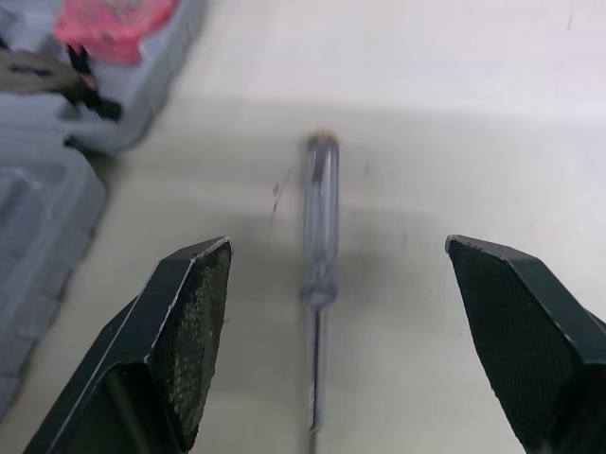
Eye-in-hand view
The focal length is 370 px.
[request] Which of the point at (x=45, y=366) and the point at (x=236, y=137) is at the greater distance from the camera?
[reply] The point at (x=236, y=137)
[request] Which of the point at (x=361, y=155) and the point at (x=269, y=14) is at the greater distance from the camera?
[reply] The point at (x=269, y=14)
[request] Find the depth of the point at (x=242, y=86).
[reply] 173 millimeters
[request] Estimate how far the point at (x=361, y=155) lies from the point at (x=289, y=169) in the physical scene.
[reply] 30 millimeters
[request] what is distance between the point at (x=236, y=137) and the point at (x=242, y=86)
[reply] 30 millimeters
[request] Range to the point at (x=289, y=169)?
[reply] 151 millimeters
[request] the depth at the point at (x=247, y=106)?
[reply] 167 millimeters
[request] If I drew a straight line from the point at (x=45, y=366) to the point at (x=247, y=106), how long would it be?
[reply] 126 millimeters
